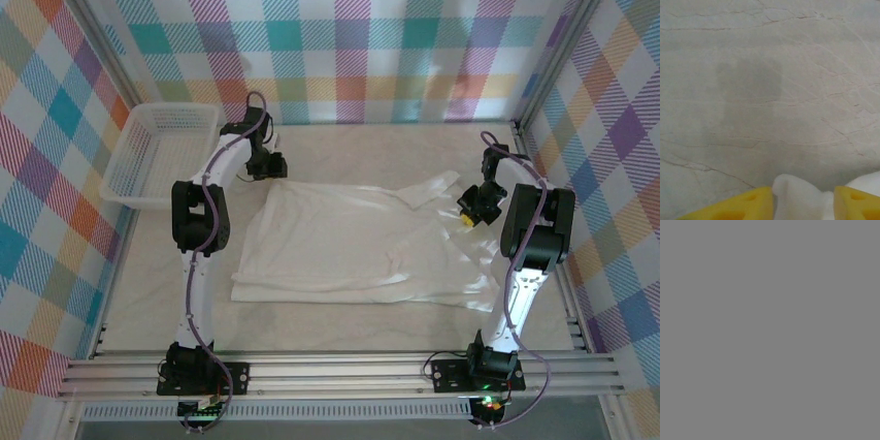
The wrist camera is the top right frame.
| measured fingertip distance to the t-shirt at (796, 203) | 0.8 inches |
